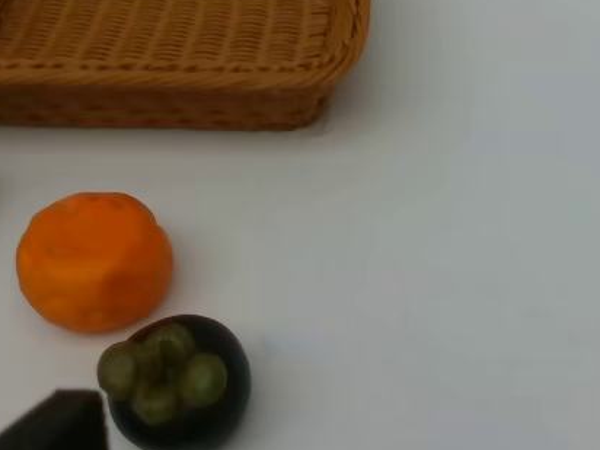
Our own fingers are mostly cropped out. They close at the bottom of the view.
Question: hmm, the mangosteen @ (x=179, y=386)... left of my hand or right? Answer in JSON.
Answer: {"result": "left"}

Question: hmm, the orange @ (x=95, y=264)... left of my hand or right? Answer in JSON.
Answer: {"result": "left"}

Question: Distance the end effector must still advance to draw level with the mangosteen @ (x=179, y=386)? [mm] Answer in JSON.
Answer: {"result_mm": 219}

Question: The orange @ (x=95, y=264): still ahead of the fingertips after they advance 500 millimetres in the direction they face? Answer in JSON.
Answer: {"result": false}

